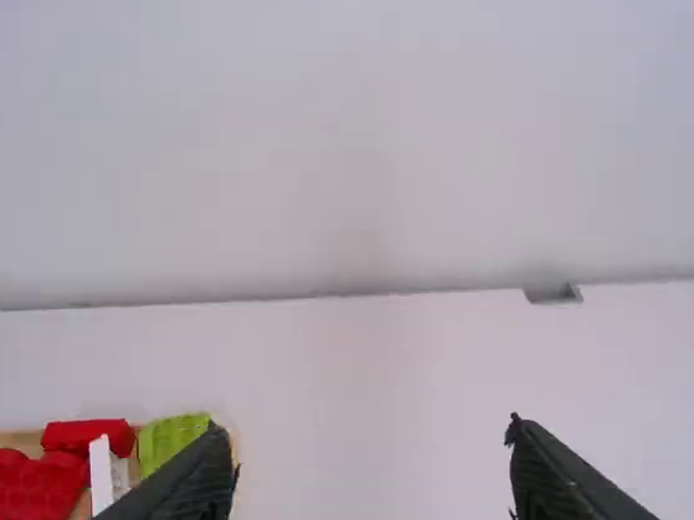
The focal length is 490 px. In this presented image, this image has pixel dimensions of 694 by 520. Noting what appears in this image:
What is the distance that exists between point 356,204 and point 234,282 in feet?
0.599

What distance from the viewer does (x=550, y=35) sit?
17.20 inches

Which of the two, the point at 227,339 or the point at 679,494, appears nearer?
the point at 679,494

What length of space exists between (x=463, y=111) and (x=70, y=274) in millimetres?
484

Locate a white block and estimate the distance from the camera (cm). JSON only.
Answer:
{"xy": [106, 474], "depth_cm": 36.4}

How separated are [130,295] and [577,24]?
567 millimetres

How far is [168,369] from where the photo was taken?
1.647ft

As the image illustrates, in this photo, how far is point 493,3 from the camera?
421mm

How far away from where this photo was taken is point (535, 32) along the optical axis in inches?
17.13

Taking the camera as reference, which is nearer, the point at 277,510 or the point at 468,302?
the point at 277,510

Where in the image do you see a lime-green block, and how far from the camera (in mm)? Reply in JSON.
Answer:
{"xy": [170, 438], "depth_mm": 402}

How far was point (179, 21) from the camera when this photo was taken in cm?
42.5

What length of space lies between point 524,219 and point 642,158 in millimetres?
138

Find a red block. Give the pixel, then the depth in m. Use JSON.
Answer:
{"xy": [83, 434], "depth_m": 0.403}

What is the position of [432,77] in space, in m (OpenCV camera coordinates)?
(0.081, -0.172, 0.457)

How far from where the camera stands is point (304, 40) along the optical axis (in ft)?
1.432

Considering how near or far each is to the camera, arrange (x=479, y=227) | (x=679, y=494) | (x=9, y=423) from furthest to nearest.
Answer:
1. (x=479, y=227)
2. (x=9, y=423)
3. (x=679, y=494)

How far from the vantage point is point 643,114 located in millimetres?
483

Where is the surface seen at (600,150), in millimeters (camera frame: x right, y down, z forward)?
(270, -117, 506)

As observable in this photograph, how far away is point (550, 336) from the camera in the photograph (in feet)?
1.703
